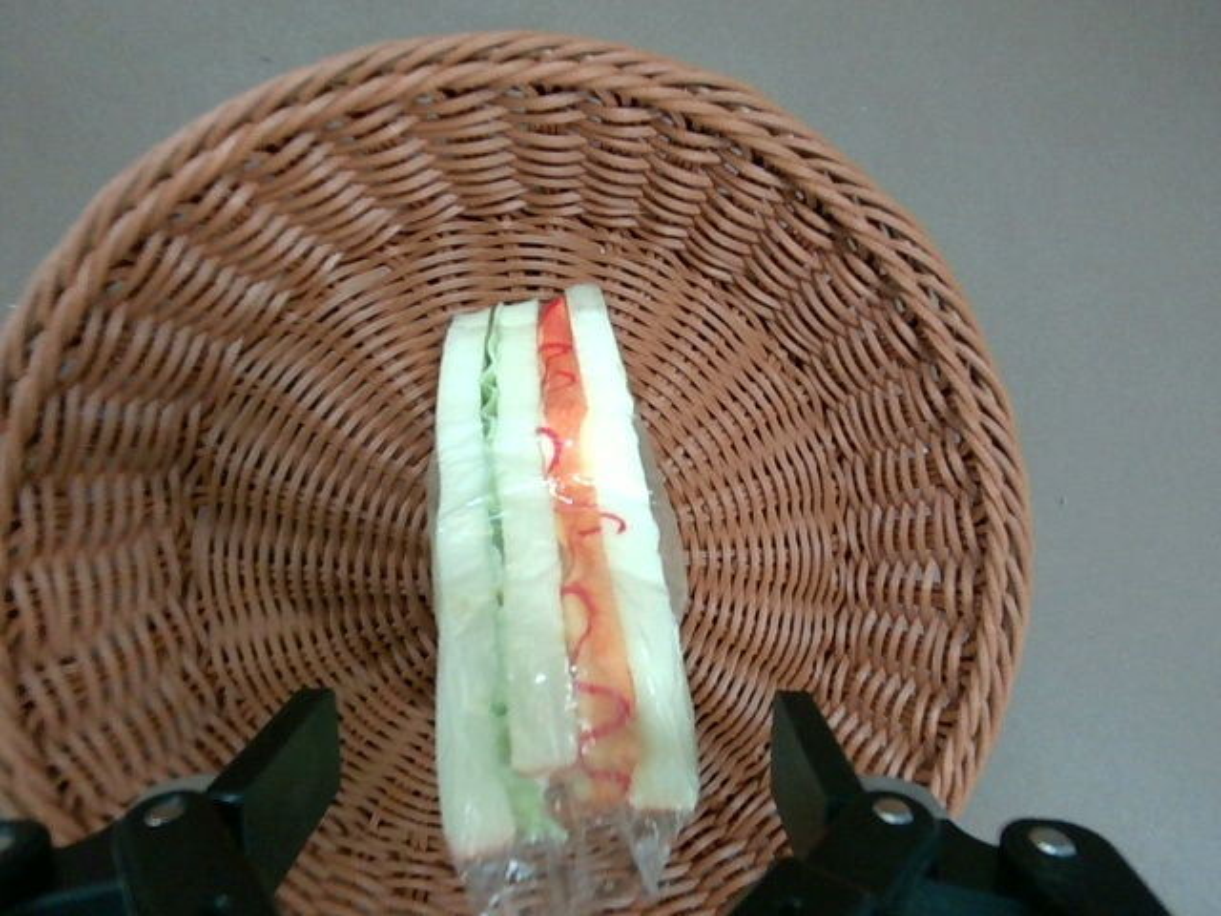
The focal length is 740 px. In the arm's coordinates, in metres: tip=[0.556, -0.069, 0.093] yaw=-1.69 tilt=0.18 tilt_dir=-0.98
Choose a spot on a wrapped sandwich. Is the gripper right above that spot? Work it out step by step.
Wrapped sandwich: at (554, 611)
Where the gripper would land: (560, 705)
Error right in the image: about -0.002 m
Error up in the image: about 0.024 m
Image right, in the arm's axes = (cos(yaw), sin(yaw)) = (cos(-1.69), sin(-1.69)) = (-0.119, -0.993)
Image up, in the arm's axes = (-sin(yaw), cos(yaw)) = (0.993, -0.119)
Move = error right * image right + error up * image up = -0.002 * (-0.119, -0.993) + 0.024 * (0.993, -0.119) = (0.024, -0.001) m
Target = tip + move = (0.556, -0.069) + (0.024, -0.001) = (0.580, -0.070) m
Length of the move = sqrt(0.024^2 + (-0.001)^2) = 0.024 m
Lined up (within 0.02 m)? 0.024 >= 0.02, so no
